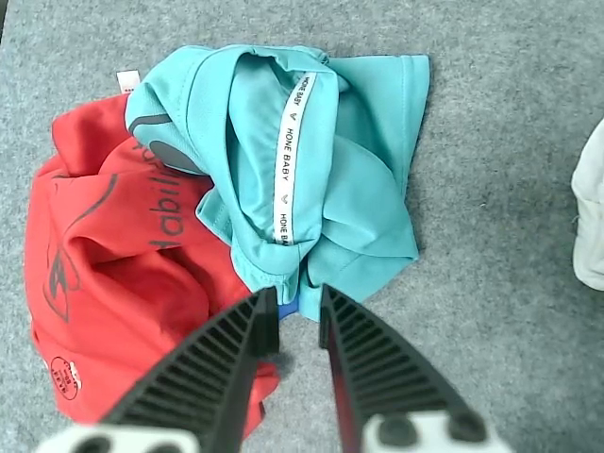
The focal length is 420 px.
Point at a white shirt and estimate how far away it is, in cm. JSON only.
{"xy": [589, 226], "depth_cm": 26.3}
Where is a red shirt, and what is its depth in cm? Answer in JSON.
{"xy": [112, 284], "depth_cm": 22.1}
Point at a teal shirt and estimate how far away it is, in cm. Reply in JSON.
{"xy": [321, 160], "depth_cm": 21.7}
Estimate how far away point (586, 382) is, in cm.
25.4
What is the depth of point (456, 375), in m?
0.272
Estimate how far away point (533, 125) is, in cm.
28.1
